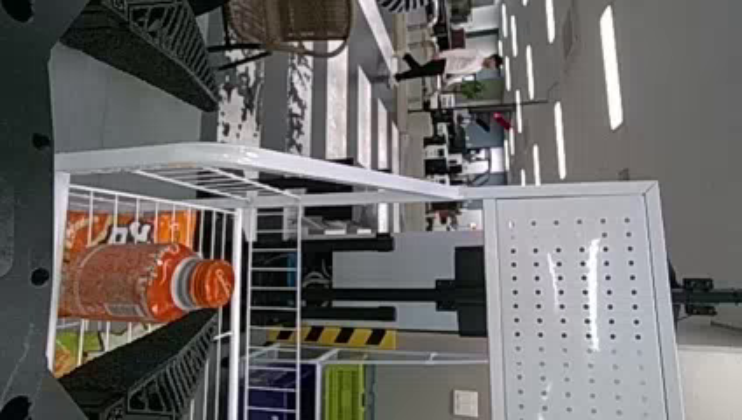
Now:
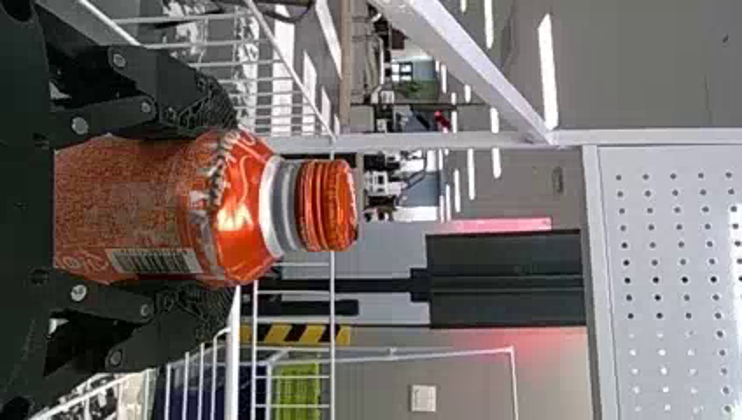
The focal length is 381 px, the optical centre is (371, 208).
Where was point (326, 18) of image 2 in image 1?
[380, 30]
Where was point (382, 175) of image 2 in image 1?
[443, 179]
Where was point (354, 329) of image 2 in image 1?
[399, 334]
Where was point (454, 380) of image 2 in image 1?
hidden
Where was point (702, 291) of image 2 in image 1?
[574, 315]
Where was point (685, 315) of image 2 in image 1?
[561, 335]
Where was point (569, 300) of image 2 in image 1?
hidden
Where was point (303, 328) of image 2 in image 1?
[351, 331]
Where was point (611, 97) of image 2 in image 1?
[678, 91]
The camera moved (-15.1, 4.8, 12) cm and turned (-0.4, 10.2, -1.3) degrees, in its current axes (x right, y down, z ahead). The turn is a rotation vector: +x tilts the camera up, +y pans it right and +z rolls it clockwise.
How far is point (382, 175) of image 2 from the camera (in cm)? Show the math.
Same point in image 1: (443, 179)
Lens distortion: small
Corrected for the turn = (443, 179) rotated by (0.4, -10.2, 1.3) degrees = (375, 178)
Parallax in x = 375 - 382 = -7 px, too small to triangulate
Depth ≈ 879.5 cm
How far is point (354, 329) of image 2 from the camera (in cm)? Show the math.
Same point in image 1: (399, 334)
Lens distortion: small
Corrected for the turn = (399, 334) rotated by (0.4, -10.2, 1.3) degrees = (328, 331)
Parallax in x = 328 - 354 = -26 px
Pixels from centre = 328 - 371 = -43 px
Depth = (focal length · move right - pixels from centre · move ahead) / parallax = (381 · (-15.1) - (-43) · 12) / (-26) = (-5753.1 - (-516)) / (-26) = -5237.1 / (-26) = 201.4 cm
